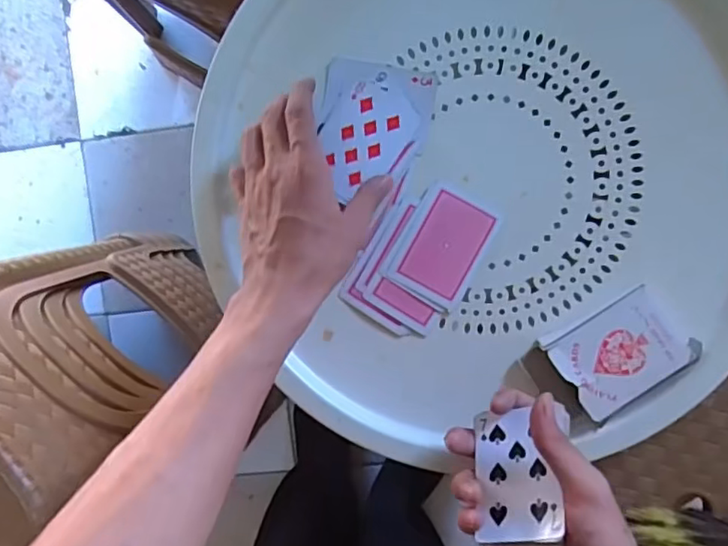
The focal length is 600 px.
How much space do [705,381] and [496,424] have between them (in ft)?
0.54

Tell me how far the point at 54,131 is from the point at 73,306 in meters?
0.50

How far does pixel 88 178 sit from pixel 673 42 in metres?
0.90

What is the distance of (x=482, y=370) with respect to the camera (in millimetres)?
476

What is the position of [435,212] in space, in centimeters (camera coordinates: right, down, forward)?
(5.6, -4.7, 46.8)

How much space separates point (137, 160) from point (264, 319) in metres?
0.75

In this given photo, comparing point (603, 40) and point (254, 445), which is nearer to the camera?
point (603, 40)

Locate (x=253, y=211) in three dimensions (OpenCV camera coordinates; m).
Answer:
(-0.075, -0.042, 0.407)

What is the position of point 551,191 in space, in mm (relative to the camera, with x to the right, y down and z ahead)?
(145, -63, 463)

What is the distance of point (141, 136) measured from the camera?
3.282ft

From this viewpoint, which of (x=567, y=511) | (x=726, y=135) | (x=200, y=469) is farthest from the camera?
(x=726, y=135)

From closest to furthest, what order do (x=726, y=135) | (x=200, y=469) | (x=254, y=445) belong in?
(x=200, y=469), (x=726, y=135), (x=254, y=445)

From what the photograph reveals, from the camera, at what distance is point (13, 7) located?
1018 millimetres

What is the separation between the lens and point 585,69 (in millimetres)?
453

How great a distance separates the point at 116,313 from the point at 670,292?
887 mm

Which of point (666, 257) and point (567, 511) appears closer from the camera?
point (567, 511)

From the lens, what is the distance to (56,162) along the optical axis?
1016 millimetres

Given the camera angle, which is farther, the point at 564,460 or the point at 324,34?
the point at 324,34

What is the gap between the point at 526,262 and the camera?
469 mm

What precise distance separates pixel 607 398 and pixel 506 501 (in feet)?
0.39

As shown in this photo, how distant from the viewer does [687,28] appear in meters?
0.43

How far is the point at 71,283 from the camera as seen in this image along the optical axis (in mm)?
677

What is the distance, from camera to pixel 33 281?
628mm
